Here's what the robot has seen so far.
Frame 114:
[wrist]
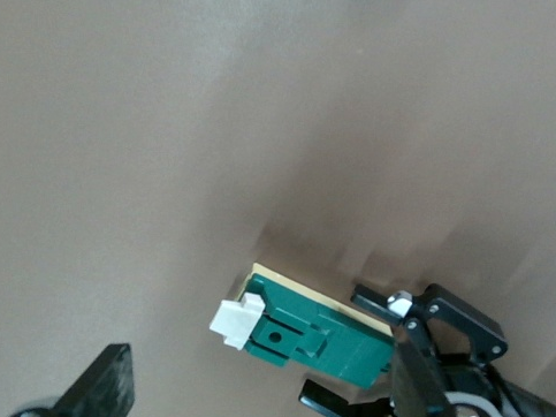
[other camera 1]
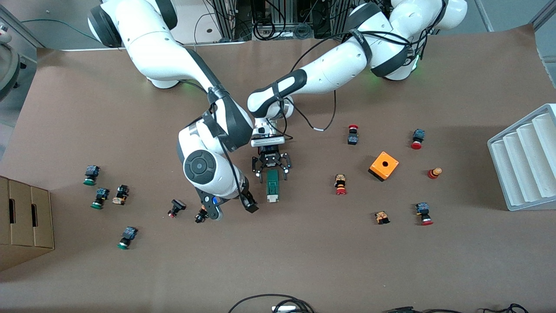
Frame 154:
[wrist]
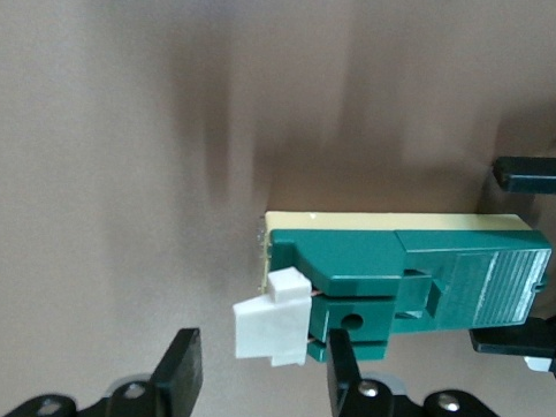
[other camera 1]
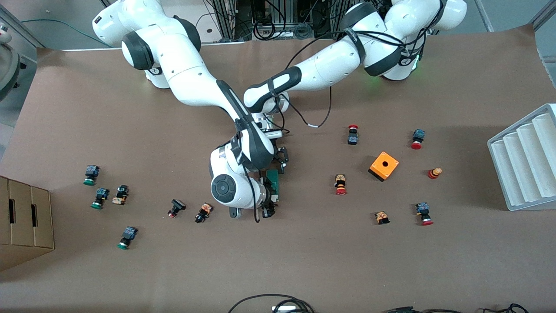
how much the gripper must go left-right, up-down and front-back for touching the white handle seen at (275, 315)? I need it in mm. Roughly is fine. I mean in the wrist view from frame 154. right 5; up 19; back 7
